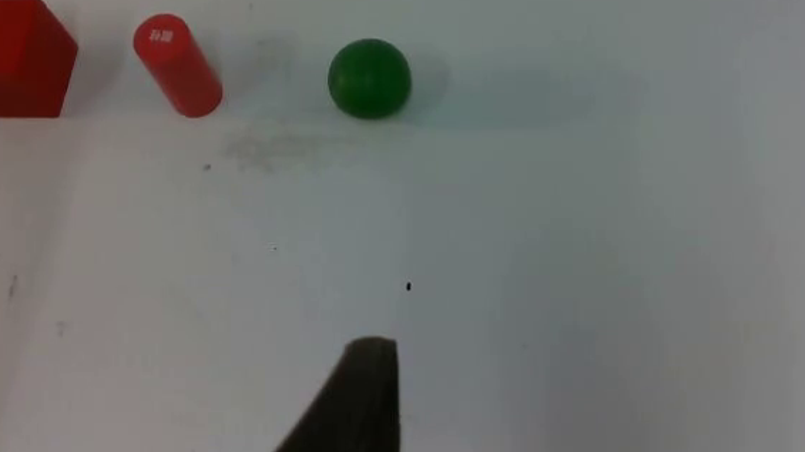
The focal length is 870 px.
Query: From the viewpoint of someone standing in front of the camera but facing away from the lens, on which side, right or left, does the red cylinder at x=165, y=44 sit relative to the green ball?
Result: left
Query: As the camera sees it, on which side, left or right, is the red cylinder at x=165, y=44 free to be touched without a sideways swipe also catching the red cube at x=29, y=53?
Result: right
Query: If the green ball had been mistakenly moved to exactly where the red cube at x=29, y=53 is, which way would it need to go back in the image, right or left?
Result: right
